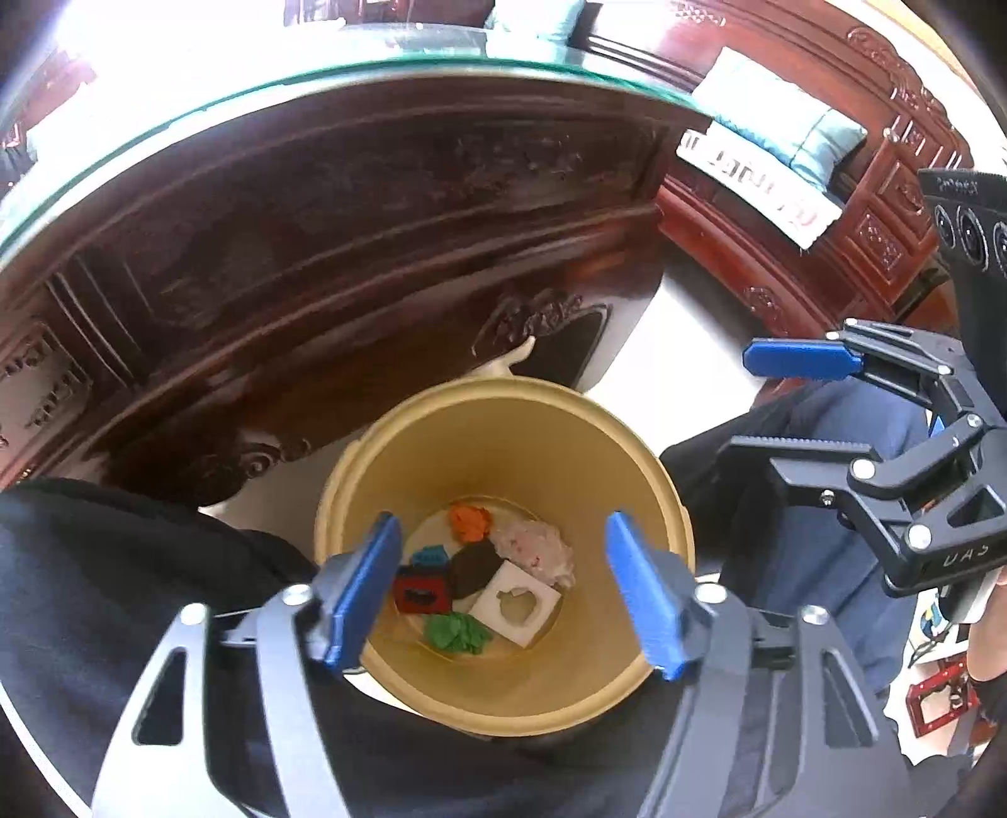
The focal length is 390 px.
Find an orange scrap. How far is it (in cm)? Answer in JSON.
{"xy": [470, 521], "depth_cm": 49.4}
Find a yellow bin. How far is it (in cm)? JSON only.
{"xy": [522, 441], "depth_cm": 39.4}
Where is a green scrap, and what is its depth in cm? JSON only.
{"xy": [452, 632], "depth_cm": 42.3}
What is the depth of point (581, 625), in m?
0.39
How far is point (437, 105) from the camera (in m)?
0.14
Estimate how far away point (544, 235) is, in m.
0.29
